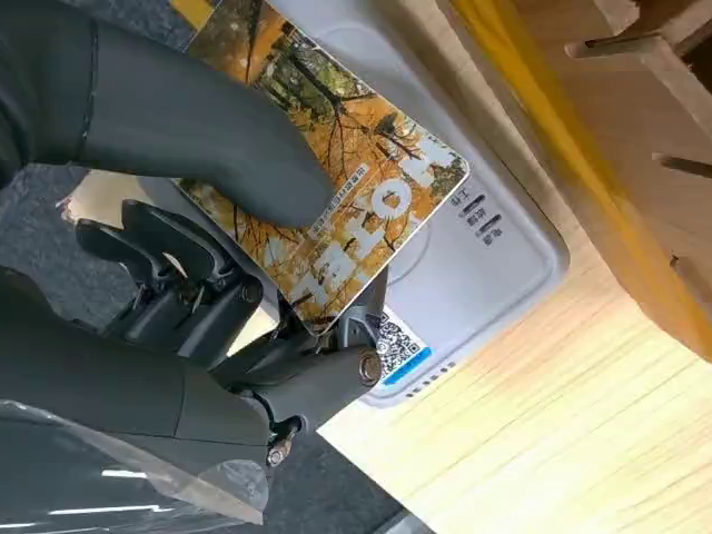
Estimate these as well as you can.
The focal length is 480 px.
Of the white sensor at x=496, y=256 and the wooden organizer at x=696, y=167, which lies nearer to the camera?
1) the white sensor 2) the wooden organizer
2) the wooden organizer
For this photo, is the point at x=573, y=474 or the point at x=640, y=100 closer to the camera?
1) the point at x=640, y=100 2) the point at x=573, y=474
1) the point at x=640, y=100
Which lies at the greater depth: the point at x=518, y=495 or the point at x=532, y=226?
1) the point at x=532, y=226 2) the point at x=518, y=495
2) the point at x=518, y=495
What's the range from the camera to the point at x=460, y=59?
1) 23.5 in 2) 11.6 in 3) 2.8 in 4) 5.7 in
4) 5.7 in
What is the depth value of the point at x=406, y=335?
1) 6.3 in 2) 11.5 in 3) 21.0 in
1) 6.3 in
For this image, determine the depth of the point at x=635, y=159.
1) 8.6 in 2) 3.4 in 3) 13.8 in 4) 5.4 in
2) 3.4 in
